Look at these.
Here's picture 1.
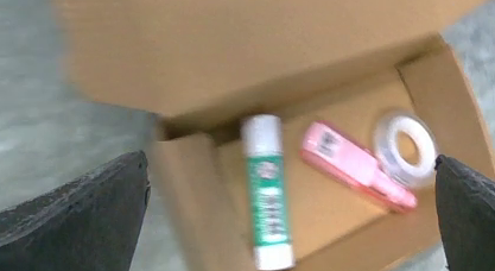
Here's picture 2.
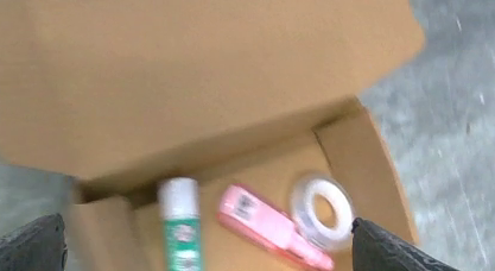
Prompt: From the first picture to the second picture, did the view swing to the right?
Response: yes

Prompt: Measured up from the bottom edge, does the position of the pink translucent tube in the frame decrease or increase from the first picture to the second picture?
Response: decrease

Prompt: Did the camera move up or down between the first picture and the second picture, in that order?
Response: up

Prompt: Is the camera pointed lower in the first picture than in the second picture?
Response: yes

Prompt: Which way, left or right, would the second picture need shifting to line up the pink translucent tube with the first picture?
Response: right

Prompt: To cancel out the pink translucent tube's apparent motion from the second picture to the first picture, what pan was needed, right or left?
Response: right

